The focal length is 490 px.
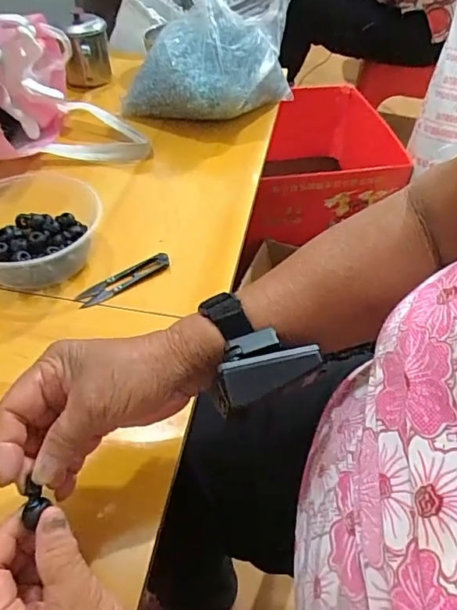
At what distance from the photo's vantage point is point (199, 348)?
0.31 meters

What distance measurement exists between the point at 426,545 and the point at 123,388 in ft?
0.59

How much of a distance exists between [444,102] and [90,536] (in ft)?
2.81

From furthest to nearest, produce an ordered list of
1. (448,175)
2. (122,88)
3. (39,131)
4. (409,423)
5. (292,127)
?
(292,127)
(122,88)
(39,131)
(448,175)
(409,423)

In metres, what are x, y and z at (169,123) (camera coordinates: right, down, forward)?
(-0.086, -0.266, 0.710)

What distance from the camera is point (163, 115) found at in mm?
705

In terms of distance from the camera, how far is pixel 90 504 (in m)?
0.36

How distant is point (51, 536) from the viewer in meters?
0.28

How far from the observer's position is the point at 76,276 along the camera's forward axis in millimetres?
505

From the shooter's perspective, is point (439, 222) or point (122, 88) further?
point (122, 88)

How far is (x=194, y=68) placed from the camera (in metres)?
0.66

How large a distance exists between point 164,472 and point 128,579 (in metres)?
0.07

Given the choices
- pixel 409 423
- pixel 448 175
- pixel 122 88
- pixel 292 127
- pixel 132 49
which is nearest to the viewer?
pixel 409 423

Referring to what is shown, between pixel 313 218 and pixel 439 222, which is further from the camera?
pixel 313 218

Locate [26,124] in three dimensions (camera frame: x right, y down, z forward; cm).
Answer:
(-27.3, -24.3, 65.5)

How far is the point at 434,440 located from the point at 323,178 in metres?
0.77

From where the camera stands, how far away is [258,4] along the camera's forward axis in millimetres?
666

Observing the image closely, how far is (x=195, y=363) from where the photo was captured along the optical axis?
1.027 ft

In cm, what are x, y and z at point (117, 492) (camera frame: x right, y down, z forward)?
(-8.3, 13.9, 36.7)

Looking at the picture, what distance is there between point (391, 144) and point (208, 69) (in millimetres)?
738

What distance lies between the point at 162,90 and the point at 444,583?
0.65 meters

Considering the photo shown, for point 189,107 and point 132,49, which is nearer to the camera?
point 189,107

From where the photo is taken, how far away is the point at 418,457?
206mm
